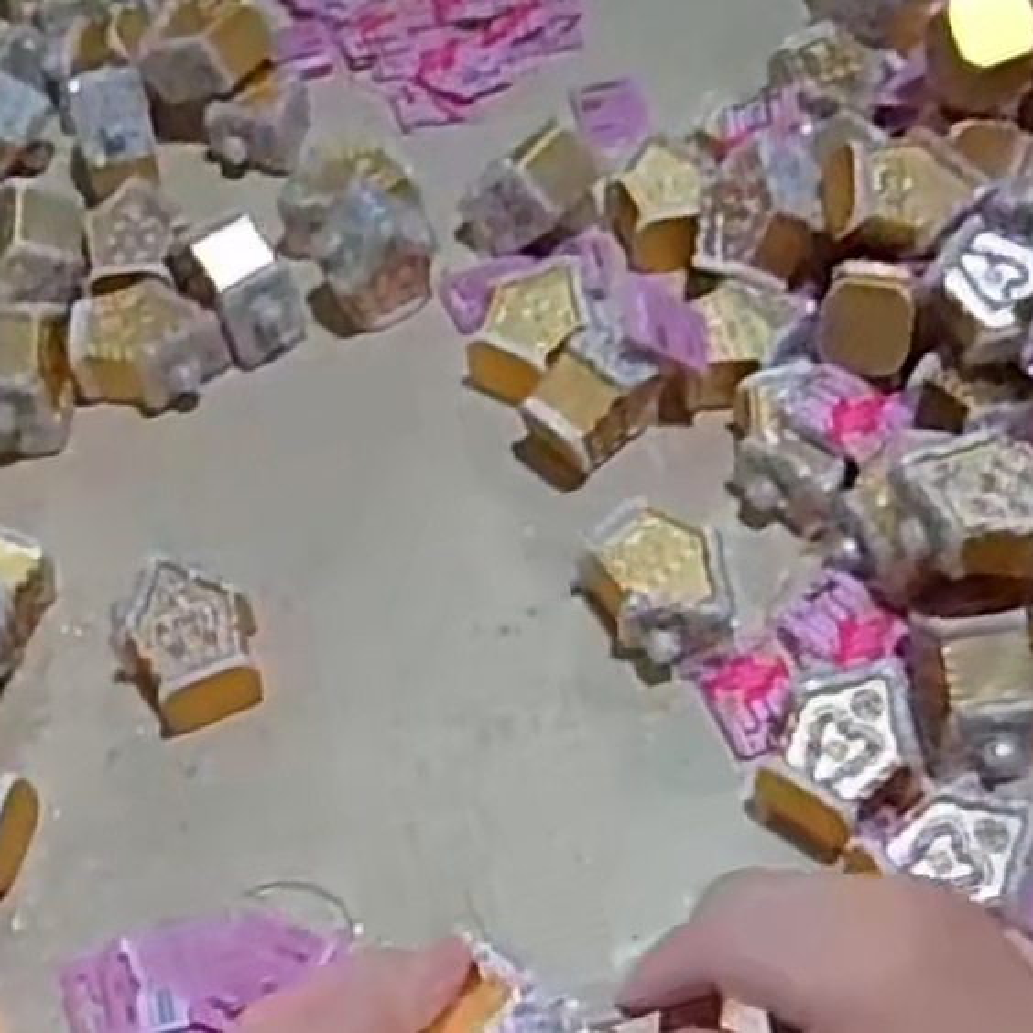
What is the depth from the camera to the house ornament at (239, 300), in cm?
85.5
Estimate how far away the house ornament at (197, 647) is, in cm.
73.7
